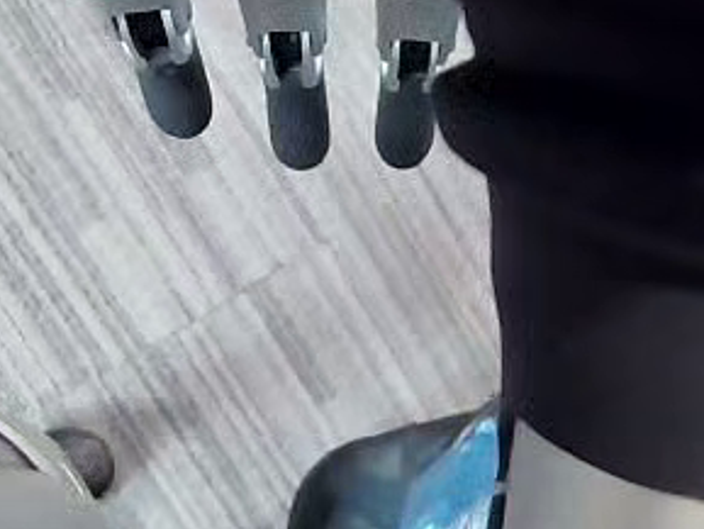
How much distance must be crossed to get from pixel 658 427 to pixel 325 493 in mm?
533

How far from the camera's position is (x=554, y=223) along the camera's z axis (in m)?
0.063

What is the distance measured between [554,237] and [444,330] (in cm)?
63.7

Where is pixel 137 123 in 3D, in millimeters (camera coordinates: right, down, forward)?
(-172, -115, 626)

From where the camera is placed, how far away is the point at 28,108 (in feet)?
1.955

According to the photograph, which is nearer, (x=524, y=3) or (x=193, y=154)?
(x=524, y=3)

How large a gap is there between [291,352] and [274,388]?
0.110ft

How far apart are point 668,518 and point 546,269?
0.123ft

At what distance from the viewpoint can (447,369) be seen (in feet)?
2.251

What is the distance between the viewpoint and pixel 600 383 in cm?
7.2

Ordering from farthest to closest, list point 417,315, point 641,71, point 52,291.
1. point 417,315
2. point 52,291
3. point 641,71

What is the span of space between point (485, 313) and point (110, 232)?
0.346 metres

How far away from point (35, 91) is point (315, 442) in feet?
1.159

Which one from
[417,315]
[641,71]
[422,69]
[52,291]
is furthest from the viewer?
[417,315]

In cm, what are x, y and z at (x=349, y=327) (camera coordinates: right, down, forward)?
(-0.1, 5.7, 65.7)

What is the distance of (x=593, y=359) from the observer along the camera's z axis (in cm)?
7.1

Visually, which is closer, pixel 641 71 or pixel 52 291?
pixel 641 71

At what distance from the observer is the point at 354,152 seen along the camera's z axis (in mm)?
698

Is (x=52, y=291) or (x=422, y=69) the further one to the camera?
(x=52, y=291)

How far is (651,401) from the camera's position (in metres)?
0.070

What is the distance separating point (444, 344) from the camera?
0.690 meters

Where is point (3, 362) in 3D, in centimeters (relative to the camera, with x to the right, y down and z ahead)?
(-24.2, 6.9, 55.2)

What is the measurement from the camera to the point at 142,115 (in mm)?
628
